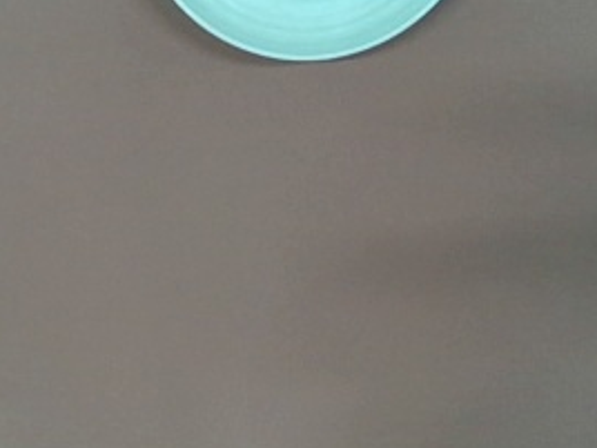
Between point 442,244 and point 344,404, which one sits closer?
point 442,244

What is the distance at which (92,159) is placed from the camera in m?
0.540

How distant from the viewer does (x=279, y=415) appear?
24.13 inches

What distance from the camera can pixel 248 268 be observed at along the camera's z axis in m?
0.572

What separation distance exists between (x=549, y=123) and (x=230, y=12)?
0.687ft

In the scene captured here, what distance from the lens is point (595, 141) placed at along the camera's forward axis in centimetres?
55.6

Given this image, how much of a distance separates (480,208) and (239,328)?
0.177 m

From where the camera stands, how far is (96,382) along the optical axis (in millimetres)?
596

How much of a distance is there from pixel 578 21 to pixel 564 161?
87 mm

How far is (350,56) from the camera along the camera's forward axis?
1.729 feet

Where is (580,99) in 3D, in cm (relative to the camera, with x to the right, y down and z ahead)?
(17.1, -7.7, 54.6)

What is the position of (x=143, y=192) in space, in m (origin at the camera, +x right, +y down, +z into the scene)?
(-0.101, -0.020, 0.550)

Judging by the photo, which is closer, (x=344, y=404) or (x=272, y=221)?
(x=272, y=221)

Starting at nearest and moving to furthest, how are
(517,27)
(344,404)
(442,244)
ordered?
(517,27), (442,244), (344,404)

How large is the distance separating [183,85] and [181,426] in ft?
0.804

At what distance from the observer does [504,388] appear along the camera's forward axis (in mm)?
615

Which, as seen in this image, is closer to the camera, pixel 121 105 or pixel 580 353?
pixel 121 105

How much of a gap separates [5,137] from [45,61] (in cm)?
5.6

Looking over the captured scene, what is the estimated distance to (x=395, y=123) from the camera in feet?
1.785

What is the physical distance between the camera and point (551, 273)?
586 millimetres

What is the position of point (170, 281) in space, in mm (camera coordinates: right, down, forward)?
(-86, 39, 572)

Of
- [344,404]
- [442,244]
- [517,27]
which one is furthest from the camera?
[344,404]
